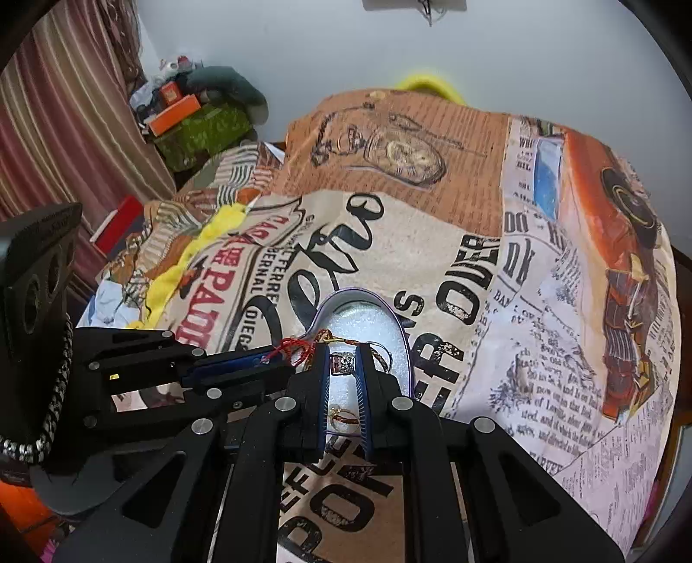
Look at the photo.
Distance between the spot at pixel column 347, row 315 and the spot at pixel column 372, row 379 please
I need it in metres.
roughly 0.094 metres
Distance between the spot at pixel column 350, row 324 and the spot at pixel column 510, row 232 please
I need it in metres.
roughly 0.208 metres
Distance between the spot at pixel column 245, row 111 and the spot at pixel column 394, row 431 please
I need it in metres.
roughly 1.781 metres
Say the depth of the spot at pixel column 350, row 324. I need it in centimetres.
roughly 18.3 centimetres
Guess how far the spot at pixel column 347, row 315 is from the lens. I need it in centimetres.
roughly 18.6 centimetres
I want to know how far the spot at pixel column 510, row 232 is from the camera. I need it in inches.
roughly 9.6 inches
